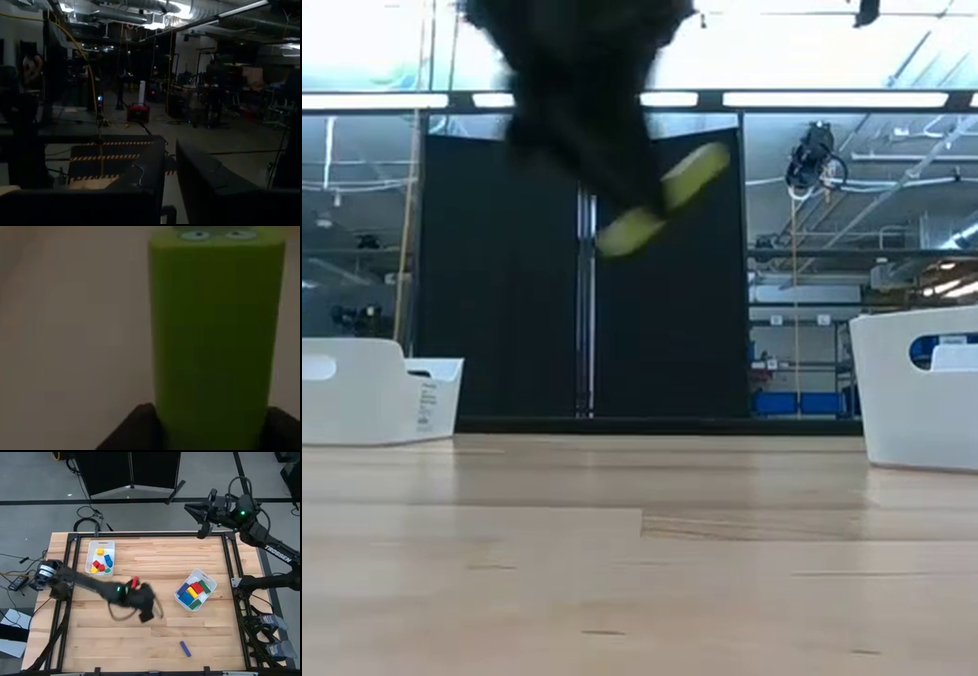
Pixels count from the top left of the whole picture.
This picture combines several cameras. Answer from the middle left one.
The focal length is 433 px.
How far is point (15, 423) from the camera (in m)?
0.24
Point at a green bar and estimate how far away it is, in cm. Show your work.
Position in the image: (211, 372)
Edge pixels: (155, 378), (271, 378)
Size in pixels = 271 − 155 = 116 px
Real size ≈ 2.4 cm
Distance = focal length × real size / size in pixels = 433 × 2.4 / 116 = 9.0 cm
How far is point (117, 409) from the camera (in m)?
0.24
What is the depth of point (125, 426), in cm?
9.1
